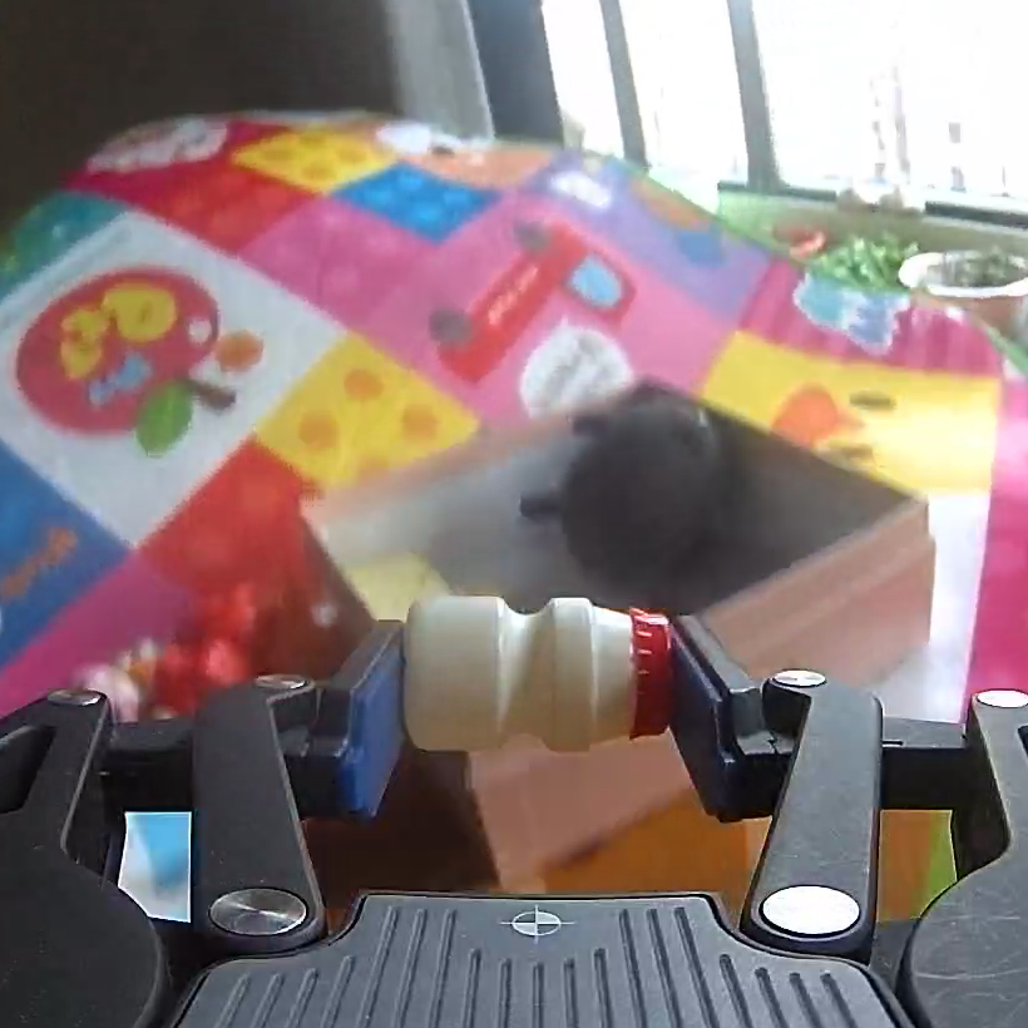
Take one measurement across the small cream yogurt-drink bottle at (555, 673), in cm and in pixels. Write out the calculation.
True size ≈ 3.7 cm
Edges: (405, 673), (667, 673)
Size in pixels = 667 - 405 = 262 px
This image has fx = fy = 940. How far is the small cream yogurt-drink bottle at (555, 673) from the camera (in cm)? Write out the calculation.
Distance from the camera = focal length × true size / size in pixels = 940 × 3.7 / 262 = 13.3 cm
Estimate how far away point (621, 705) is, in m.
0.13
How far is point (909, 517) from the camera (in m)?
0.34
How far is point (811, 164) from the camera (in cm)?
294.6
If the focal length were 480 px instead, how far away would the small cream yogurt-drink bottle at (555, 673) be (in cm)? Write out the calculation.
Distance from the camera = focal length × true size / size in pixels = 480 × 3.7 / 262 = 6.8 cm
